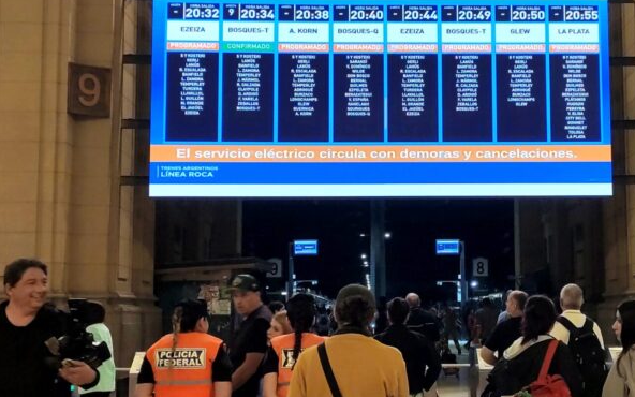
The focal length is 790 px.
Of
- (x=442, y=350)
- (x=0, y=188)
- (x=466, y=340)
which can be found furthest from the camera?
(x=466, y=340)

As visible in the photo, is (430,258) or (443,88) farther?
(430,258)

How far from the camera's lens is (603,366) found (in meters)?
5.32

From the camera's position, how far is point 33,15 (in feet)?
36.8

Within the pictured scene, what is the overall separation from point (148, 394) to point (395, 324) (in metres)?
1.87

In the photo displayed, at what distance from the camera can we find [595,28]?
1141 cm

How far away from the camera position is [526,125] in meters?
11.2

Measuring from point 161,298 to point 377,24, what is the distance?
5.71 m

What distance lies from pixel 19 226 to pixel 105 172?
1382 mm

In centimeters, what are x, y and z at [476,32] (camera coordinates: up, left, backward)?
(241, -232, -1147)

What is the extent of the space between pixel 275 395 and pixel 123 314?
7.46 m

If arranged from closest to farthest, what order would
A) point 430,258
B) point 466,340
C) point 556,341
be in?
point 556,341, point 466,340, point 430,258

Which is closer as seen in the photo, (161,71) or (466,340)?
(161,71)

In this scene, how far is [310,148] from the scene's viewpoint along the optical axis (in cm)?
1129

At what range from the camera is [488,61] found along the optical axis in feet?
37.4

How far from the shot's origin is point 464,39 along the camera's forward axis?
1148 cm

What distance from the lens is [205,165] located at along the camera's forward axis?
11.3 metres

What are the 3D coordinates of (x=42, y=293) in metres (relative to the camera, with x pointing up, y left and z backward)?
(-0.45, 1.30, -3.84)

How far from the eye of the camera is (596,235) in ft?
43.6

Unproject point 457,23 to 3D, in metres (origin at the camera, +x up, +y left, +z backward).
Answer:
(2.55, -2.04, -11.50)

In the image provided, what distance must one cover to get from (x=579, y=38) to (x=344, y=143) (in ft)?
12.4

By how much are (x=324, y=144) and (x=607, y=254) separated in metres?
5.21
